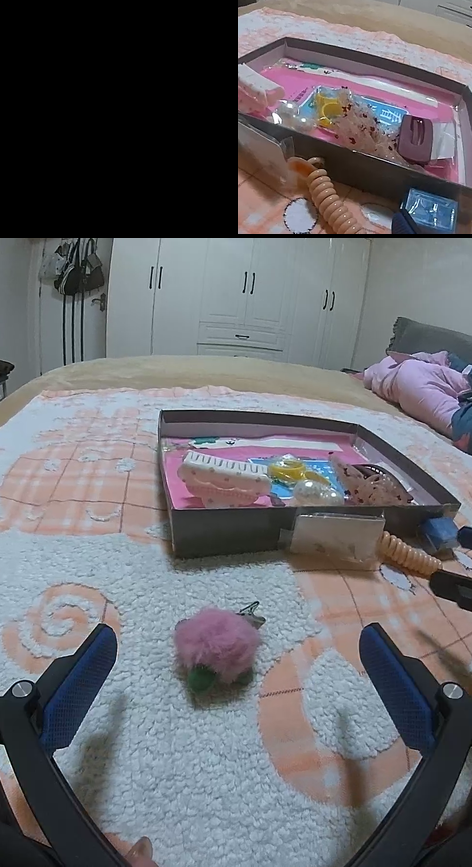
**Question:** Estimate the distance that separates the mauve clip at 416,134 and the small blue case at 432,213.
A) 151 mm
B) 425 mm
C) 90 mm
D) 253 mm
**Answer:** C) 90 mm

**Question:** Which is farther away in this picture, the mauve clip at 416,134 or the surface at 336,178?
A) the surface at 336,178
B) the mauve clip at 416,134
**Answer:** B) the mauve clip at 416,134

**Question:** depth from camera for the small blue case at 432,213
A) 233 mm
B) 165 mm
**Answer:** B) 165 mm

